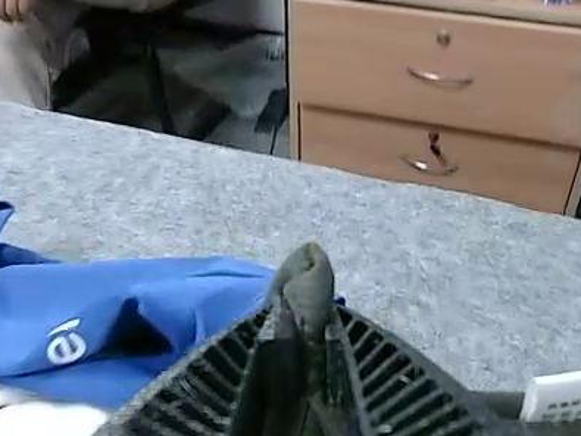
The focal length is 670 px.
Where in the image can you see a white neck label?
[564, 394]

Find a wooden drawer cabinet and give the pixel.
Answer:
(461, 65)

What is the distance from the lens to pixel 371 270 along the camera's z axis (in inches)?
14.80

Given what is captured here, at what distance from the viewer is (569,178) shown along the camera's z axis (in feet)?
3.525

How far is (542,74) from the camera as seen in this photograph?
3.223ft

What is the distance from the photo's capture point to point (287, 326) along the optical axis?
0.123 m

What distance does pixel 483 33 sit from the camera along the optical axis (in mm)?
979

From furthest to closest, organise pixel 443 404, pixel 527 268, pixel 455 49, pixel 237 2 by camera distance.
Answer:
1. pixel 237 2
2. pixel 455 49
3. pixel 527 268
4. pixel 443 404

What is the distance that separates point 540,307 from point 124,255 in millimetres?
240

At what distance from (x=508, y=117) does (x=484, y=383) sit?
2.690 ft

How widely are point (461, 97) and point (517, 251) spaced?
0.728 m

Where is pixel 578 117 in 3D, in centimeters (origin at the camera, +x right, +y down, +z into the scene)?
(44.2, -15.4, 99.9)

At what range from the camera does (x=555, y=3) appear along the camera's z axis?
3.121 ft

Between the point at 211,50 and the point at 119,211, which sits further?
the point at 211,50

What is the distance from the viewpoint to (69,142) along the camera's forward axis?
519 mm

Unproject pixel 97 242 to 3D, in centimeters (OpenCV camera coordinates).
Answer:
(-11.8, 1.5, 41.9)

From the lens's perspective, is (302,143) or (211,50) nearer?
(302,143)

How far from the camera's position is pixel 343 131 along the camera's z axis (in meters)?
1.181

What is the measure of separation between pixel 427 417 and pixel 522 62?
98.4 cm
